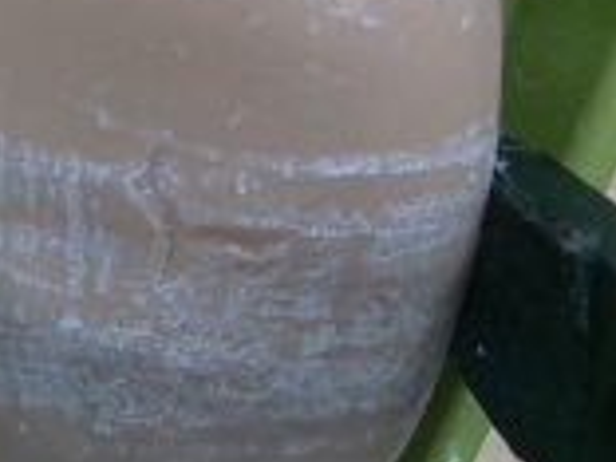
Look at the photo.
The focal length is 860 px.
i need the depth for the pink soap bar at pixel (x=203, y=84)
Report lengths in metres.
0.066m
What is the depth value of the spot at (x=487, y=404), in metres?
0.091m
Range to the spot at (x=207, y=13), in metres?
0.064m
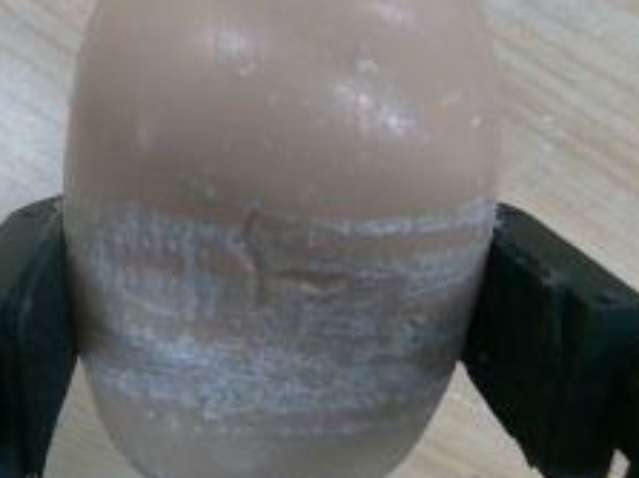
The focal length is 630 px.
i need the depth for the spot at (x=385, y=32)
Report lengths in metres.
0.067m
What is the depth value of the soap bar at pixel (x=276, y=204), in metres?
0.070m
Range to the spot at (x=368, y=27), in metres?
0.067m
